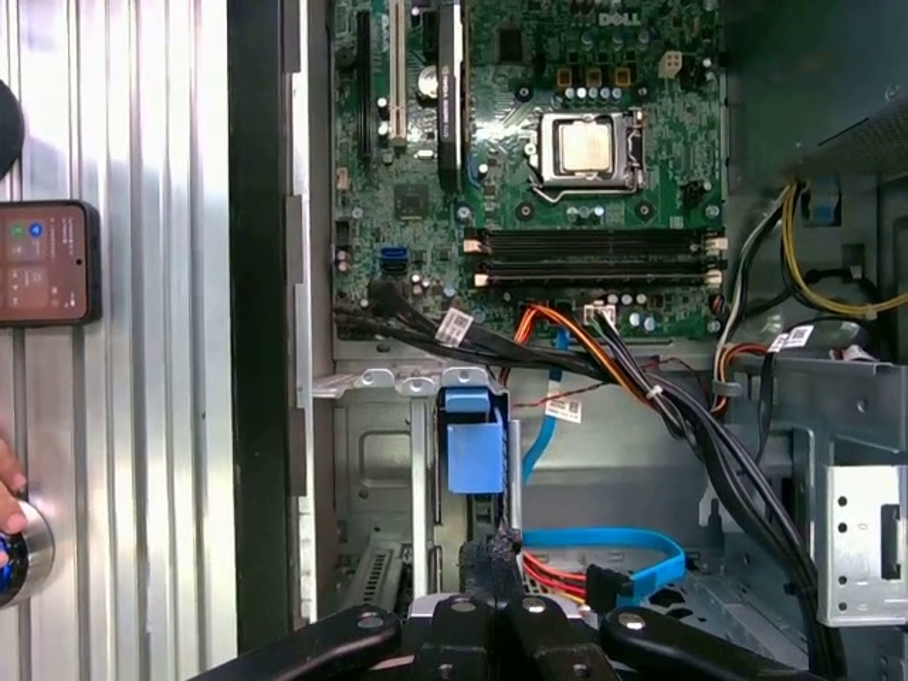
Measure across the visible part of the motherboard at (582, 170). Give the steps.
True span: about 24.3 cm
Edges: (334, 170), (721, 170)
Span in the image = 721 - 334 = 387 px
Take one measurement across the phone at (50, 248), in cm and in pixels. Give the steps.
True span: about 7.9 cm
Edges: (50, 202), (50, 325)
Span in the image = 325 - 202 = 123 px
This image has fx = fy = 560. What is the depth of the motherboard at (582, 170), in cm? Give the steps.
Distance = focal length * true span / span in the image = 560 * 24.3 / 387 = 35.2 cm
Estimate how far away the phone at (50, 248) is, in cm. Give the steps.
Distance = focal length * true span / span in the image = 560 * 7.9 / 123 = 36.0 cm
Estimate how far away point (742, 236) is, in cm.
36.0
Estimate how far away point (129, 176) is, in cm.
36.8
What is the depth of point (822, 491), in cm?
21.1
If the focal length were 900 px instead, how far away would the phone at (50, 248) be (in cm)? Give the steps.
Distance = focal length * true span / span in the image = 900 * 7.9 / 123 = 57.8 cm
